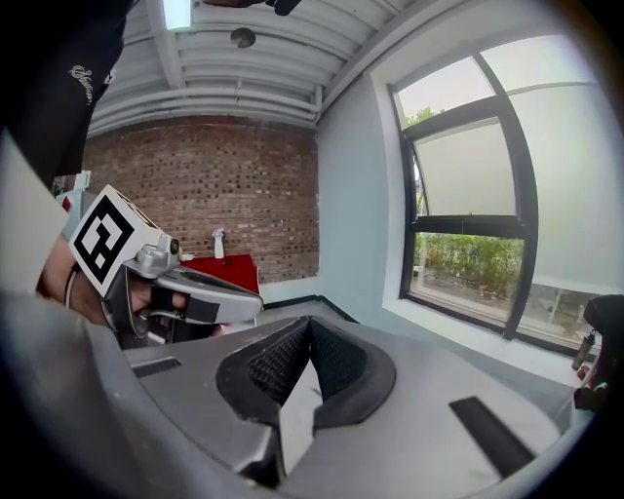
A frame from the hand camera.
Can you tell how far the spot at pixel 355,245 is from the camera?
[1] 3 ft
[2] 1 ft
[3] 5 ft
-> 3
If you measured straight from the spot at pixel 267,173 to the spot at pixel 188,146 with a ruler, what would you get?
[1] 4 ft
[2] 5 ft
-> 1
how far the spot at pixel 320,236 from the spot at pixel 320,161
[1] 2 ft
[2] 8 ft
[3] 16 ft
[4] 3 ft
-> 4
